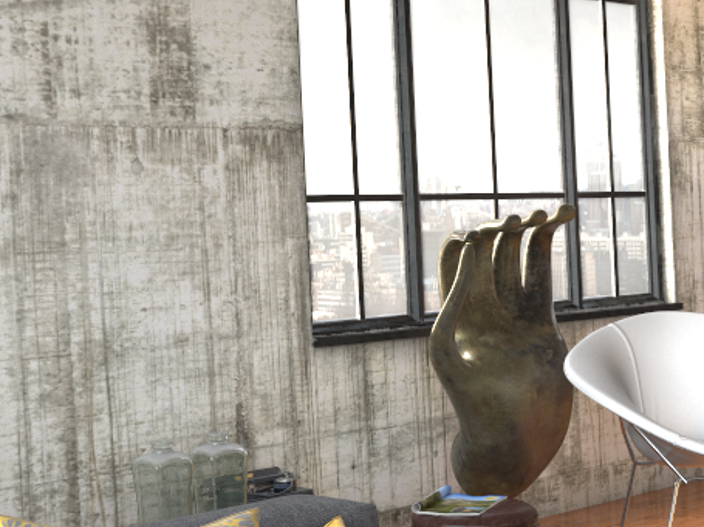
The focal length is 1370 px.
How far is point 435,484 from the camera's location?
6198 mm

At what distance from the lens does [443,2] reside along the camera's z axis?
6456 millimetres

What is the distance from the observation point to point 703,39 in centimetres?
761

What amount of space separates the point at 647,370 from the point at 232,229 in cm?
173

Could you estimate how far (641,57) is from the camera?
740 centimetres

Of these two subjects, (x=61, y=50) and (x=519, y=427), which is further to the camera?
(x=519, y=427)

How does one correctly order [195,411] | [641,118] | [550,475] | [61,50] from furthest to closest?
1. [641,118]
2. [550,475]
3. [195,411]
4. [61,50]

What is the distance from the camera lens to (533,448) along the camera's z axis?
5.71 meters

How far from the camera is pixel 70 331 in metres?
5.02

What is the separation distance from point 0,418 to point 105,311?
1.85ft

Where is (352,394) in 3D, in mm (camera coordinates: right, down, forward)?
(0, 565, 5891)

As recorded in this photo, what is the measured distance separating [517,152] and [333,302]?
1.39m

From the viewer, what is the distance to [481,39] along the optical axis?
21.7 feet

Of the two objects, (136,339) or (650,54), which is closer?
(136,339)

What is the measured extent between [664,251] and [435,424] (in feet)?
6.43

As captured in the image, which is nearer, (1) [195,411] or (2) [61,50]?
(2) [61,50]

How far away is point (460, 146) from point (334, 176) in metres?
0.79

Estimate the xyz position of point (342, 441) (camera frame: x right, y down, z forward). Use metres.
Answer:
(-0.04, 0.76, 5.85)

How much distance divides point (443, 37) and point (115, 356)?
2.33m

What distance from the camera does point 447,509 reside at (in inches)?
175

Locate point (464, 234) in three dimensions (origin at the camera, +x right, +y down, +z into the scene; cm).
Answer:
(45, -12, 551)

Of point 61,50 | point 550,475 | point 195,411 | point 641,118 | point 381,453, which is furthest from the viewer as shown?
point 641,118

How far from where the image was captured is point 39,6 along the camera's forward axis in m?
4.98
